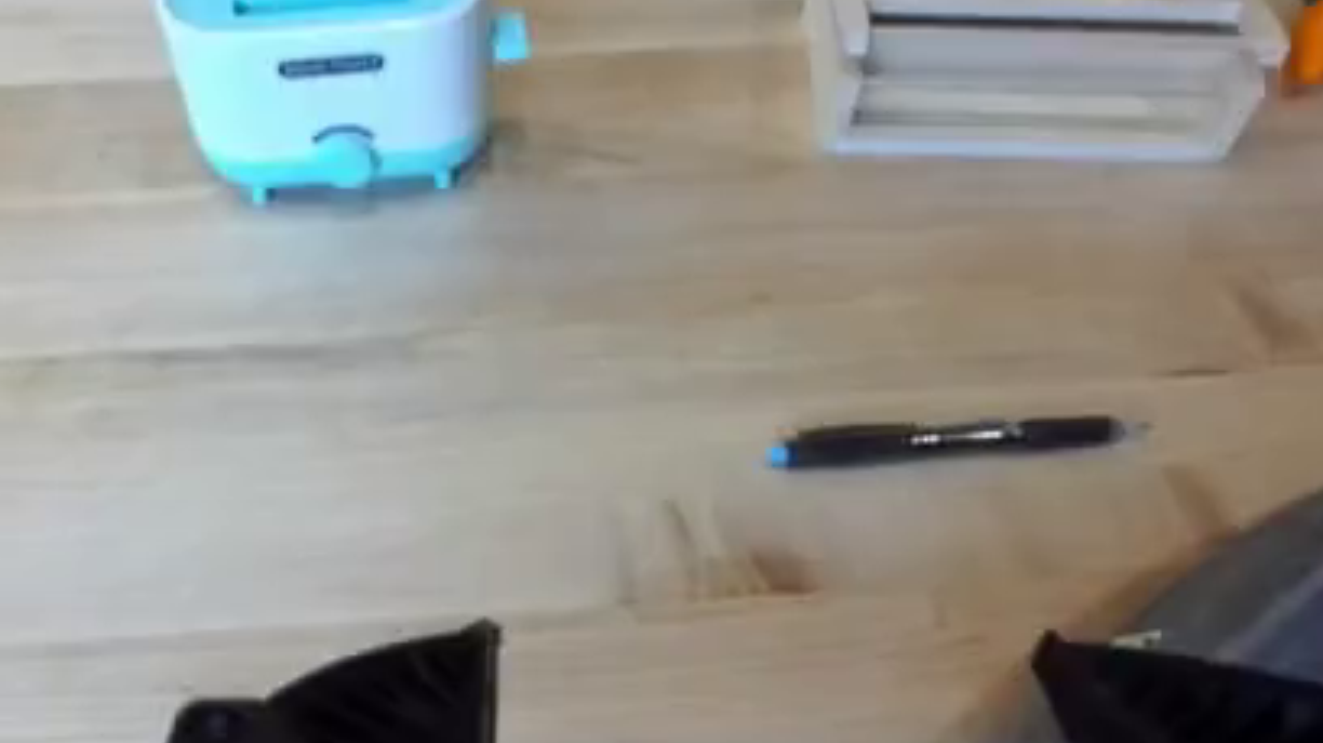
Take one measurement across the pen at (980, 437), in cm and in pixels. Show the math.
True span ≈ 13.8 cm
Edges: (769, 451), (1125, 428)
Span in pixels = √((1125 - 769)² + (451 - 428)²) = 357 px
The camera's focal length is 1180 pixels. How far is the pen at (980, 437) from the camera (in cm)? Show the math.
Depth = focal length × true span / span in pixels = 1180 × 13.8 / 357 = 45.6 cm
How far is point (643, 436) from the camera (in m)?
0.463
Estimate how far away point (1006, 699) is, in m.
0.402
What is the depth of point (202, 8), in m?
0.474
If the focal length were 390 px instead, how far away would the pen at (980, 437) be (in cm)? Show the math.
Depth = focal length × true span / span in pixels = 390 × 13.8 / 357 = 15.1 cm
